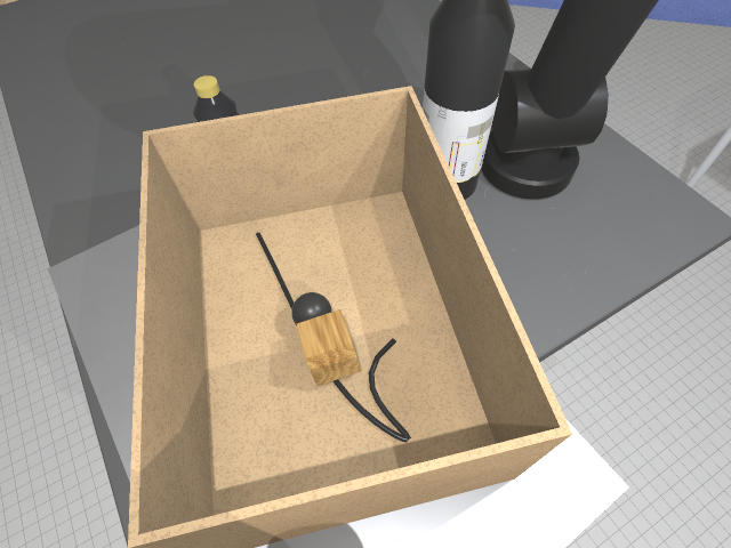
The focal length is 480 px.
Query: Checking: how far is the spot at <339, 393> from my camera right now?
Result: About 521 millimeters.
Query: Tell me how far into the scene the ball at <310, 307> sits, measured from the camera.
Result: Close to 527 millimeters.
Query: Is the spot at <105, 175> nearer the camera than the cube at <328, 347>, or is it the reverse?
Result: The cube at <328, 347> is closer.
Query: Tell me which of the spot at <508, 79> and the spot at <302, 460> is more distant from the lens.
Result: the spot at <508, 79>
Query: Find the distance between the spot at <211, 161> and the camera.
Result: The spot at <211, 161> sits about 559 millimeters away.
